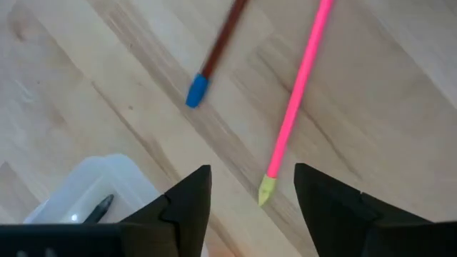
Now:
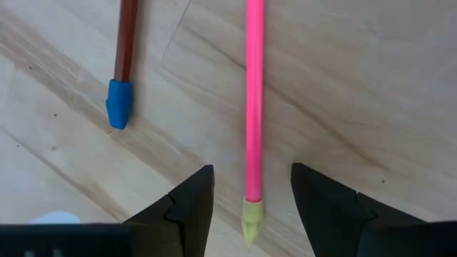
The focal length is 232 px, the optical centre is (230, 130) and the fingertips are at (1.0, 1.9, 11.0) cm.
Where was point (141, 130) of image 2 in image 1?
[204, 112]
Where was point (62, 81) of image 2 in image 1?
[153, 62]
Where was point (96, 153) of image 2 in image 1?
[163, 119]
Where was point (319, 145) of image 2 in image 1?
[323, 153]
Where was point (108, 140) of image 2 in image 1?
[176, 112]
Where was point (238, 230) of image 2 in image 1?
[251, 195]
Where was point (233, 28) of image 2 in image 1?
[287, 64]
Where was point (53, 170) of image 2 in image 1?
[124, 123]
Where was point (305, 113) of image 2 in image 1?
[319, 130]
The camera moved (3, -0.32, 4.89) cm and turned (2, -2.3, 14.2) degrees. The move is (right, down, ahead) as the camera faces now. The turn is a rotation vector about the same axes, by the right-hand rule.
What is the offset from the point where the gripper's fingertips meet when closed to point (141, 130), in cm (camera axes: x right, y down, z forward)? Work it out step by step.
Same point in image 1: (204, 112)
Lens distortion: small
Corrected for the turn = (204, 112) rotated by (-2, 2.3, -14.2) degrees = (211, 126)
Disparity in x = 211 - 141 = 70 px
Pixels from centre = 211 - 230 = -19 px
Depth = (focal length * move right - pixels from centre * move ahead) / disparity = (232 * 3 - (-19) * 4.89) / 70 = (696 - (-92.91)) / 70 = 788.91 / 70 = 11.3 cm
Right of the camera = (x - centre x) * depth / focal length = (141 - 230) * 11.3 / 232 = -4.3 cm
Down from the camera = (y - centre y) * depth / focal length = (130 - 130) * 11.3 / 232 = 0.0 cm
From the fingertips = (right, down, depth) - fingertips = (-4.3, 0.0, 11.3) - (1.0, 1.9, 11.0) = (-5.3, -1.9, 0.3) cm
Between the fingers? no
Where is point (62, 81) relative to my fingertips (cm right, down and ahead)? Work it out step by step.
Same point in image 1: (153, 62)
Lens distortion: small
Corrected for the turn = (153, 62) rotated by (-2, 2.3, -14.2) degrees = (151, 91)
Disparity in x = 151 - 62 = 89 px
Pixels from centre = 151 - 230 = -79 px
Depth = (focal length * move right - pixels from centre * move ahead) / disparity = (232 * 3 - (-79) * 4.89) / 89 = (696 - (-386.31)) / 89 = 1082.31 / 89 = 12.2 cm
Right of the camera = (x - centre x) * depth / focal length = (62 - 230) * 12.2 / 232 = -8.8 cm
Down from the camera = (y - centre y) * depth / focal length = (81 - 130) * 12.2 / 232 = -2.6 cm
From the fingertips = (right, down, depth) - fingertips = (-8.8, -2.6, 12.2) - (1.0, 1.9, 11.0) = (-9.8, -4.5, 1.2) cm
Between the fingers? no
